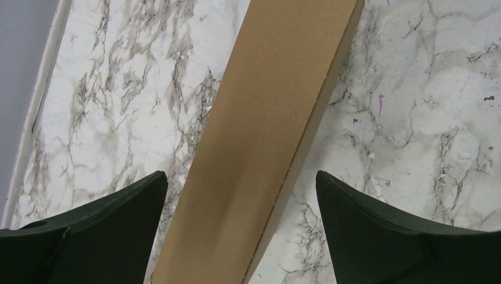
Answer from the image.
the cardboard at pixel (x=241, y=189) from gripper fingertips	0.4 in
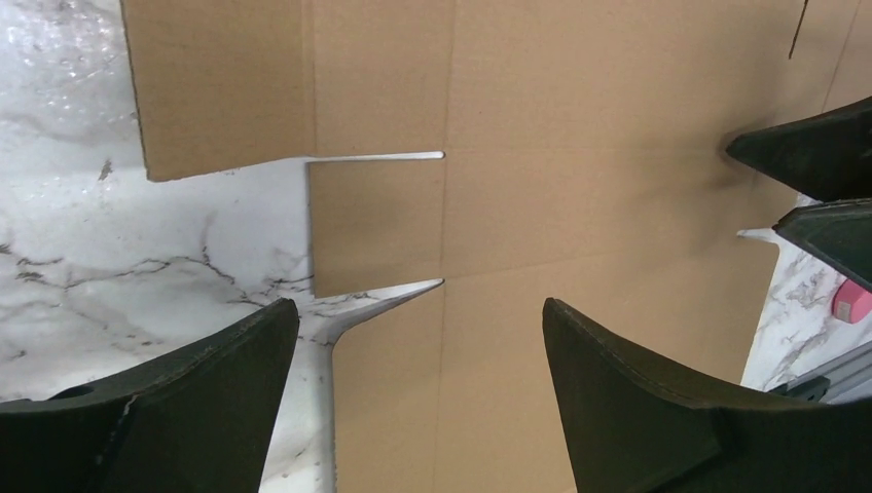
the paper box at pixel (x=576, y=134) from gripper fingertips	5.2 in
